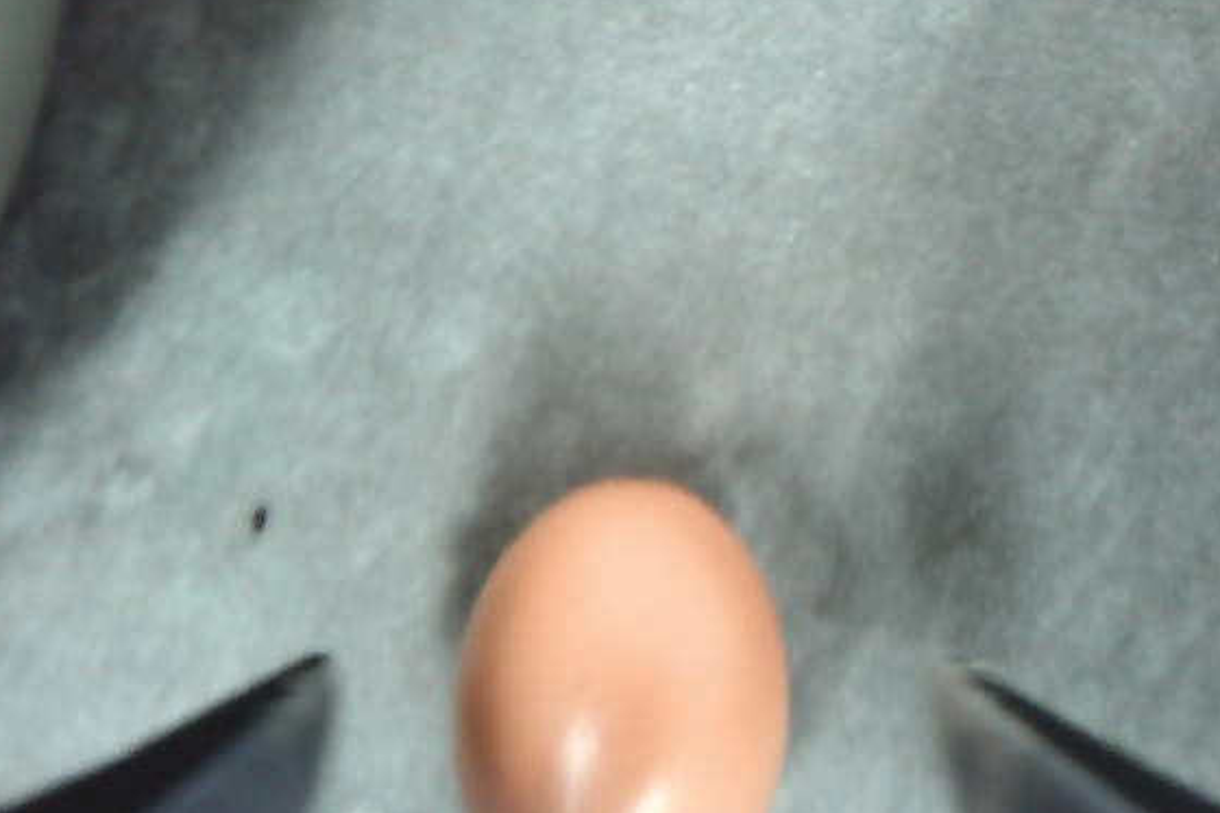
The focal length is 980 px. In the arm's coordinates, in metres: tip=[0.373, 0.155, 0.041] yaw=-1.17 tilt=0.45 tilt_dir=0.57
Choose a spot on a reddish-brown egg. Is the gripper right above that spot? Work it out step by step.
Reddish-brown egg: at (619, 713)
Spot straight below the gripper: (661, 725)
Offset right in the picture ~ -0.004 m
Offset up in the picture ~ 0.003 m
Picture right, in the arm's axes = (cos(yaw), sin(yaw)) = (cos(-1.17), sin(-1.17)) = (0.390, -0.921)
Picture up, in the arm's axes = (-sin(yaw), cos(yaw)) = (0.921, 0.390)
Move = offset right * picture right + offset up * picture up = -0.004 * (0.390, -0.921) + 0.003 * (0.921, 0.390) = (0.001, 0.005) m
Goal = tip + move = (0.373, 0.155) + (0.001, 0.005) = (0.374, 0.160) m
Length of the move = sqrt(0.001**2 + 0.005**2) = 0.005 m
Lined up (within 0.02 m)? 0.005 < 0.02, so yes
